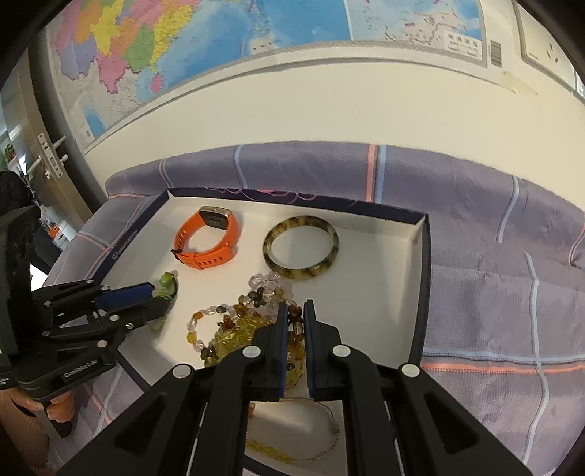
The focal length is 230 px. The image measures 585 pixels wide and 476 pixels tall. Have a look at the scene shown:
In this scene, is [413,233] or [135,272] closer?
[413,233]

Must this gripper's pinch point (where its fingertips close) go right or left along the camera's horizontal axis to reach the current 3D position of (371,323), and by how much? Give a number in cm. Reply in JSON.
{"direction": "right", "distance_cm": 4.9}

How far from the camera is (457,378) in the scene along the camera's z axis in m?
0.10

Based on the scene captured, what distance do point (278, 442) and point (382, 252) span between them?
153 millimetres

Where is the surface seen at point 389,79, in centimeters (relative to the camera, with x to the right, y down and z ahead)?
(9.0, -16.3, 14.8)

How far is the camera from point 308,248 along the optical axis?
0.594 feet

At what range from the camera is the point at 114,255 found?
200 millimetres

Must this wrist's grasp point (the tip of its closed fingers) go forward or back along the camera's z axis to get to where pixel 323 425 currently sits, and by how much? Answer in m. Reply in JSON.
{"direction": "back", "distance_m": 0.030}

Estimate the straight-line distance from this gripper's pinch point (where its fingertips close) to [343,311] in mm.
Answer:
35

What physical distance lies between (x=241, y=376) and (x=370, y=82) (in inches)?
9.47

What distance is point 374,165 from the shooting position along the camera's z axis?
0.20 meters

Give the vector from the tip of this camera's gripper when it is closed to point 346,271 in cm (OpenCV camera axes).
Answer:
(3.7, -2.4, 3.3)

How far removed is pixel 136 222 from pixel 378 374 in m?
0.29

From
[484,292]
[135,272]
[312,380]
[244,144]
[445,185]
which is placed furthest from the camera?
[244,144]

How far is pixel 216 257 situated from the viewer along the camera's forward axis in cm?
18.0

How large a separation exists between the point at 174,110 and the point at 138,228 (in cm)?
18.4

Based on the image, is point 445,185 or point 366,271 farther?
point 445,185

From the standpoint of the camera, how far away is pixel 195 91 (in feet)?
0.71

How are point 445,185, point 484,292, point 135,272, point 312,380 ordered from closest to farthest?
point 312,380 < point 484,292 < point 445,185 < point 135,272

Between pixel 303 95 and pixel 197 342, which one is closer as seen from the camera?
pixel 197 342

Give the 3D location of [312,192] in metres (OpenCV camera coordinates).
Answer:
(0.021, -0.070, 0.249)

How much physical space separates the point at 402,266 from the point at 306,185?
143 mm

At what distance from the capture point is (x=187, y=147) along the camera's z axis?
29.7cm

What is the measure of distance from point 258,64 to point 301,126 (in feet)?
0.29

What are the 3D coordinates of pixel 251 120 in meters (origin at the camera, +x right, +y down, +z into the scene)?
(-0.052, -0.162, 0.236)

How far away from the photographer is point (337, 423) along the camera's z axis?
0.10m

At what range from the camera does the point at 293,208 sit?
19.5 centimetres
